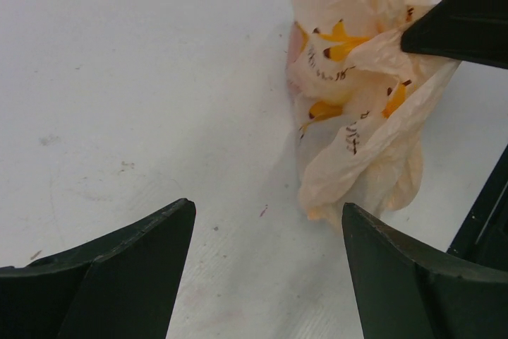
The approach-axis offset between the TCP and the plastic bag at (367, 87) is 120 millimeters.
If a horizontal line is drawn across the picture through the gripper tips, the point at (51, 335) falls below it.
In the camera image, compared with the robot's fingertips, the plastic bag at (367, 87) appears higher.
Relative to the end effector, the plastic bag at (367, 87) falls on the right.
